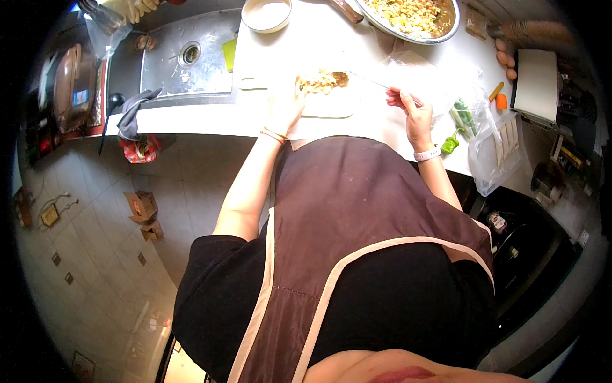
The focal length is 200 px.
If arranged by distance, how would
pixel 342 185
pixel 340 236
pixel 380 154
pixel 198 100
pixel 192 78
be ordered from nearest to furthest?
1. pixel 340 236
2. pixel 342 185
3. pixel 380 154
4. pixel 198 100
5. pixel 192 78

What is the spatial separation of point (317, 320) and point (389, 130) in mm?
461

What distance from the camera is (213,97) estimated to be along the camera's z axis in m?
0.421

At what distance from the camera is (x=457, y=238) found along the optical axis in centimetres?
20.3

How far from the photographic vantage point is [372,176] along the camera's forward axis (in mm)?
285

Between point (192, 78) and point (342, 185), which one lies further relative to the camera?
point (192, 78)

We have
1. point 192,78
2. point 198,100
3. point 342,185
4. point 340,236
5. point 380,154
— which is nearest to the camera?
point 340,236

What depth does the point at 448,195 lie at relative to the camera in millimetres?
317

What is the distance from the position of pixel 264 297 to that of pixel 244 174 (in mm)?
256

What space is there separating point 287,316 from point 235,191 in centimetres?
26.6

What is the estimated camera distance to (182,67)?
1.698 feet

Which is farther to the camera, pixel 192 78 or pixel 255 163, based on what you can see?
pixel 192 78

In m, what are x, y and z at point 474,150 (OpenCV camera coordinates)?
(0.477, -0.117, 0.426)

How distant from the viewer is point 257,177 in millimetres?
357

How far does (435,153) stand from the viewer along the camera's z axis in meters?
0.323

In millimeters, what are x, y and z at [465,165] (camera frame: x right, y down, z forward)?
(495, -79, 490)

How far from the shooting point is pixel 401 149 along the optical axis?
1.541 feet

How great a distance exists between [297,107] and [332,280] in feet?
1.032

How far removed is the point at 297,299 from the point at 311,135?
1.177 ft

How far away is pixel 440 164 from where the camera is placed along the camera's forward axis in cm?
33.0

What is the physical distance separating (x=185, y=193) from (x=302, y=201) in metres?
1.494

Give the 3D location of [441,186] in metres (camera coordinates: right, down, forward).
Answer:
(0.248, -0.007, 0.321)
